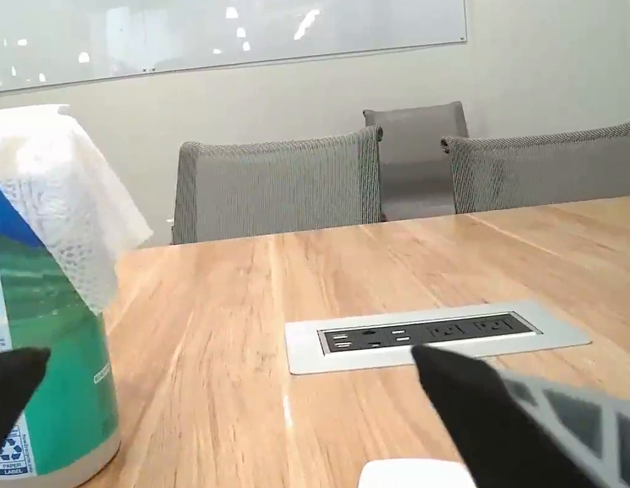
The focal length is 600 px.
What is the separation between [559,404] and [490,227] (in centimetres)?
91.0

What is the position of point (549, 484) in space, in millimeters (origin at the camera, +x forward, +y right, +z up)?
(80, 31, -32)

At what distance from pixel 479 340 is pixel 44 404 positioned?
0.35 meters

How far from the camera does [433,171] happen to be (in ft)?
8.81

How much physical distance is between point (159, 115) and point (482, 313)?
236.7cm

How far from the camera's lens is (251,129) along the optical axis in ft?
8.94

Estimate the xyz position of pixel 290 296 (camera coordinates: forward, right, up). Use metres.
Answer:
(0.685, -0.025, -0.061)

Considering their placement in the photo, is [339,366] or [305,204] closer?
[339,366]

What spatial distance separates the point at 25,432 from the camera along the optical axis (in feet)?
1.01

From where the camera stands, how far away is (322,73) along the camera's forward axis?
106.22 inches

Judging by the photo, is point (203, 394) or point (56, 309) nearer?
point (56, 309)

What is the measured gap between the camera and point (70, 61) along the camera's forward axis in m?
2.60

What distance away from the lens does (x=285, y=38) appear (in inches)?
104.60

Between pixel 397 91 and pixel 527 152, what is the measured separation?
163.9 centimetres

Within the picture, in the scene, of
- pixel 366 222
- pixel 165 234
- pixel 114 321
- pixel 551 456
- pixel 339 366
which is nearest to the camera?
pixel 551 456

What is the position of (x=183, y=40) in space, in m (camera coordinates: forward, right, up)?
(2.625, -0.589, 0.942)

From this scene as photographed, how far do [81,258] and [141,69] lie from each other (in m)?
2.57

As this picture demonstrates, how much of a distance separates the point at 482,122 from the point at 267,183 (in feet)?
5.81

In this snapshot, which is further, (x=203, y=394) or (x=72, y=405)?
(x=203, y=394)

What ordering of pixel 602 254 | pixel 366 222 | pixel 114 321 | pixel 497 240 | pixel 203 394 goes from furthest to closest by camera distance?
pixel 366 222 > pixel 497 240 > pixel 602 254 > pixel 114 321 > pixel 203 394

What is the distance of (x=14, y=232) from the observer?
29.0 centimetres

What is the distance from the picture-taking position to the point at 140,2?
257.7 cm

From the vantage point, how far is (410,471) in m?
0.32
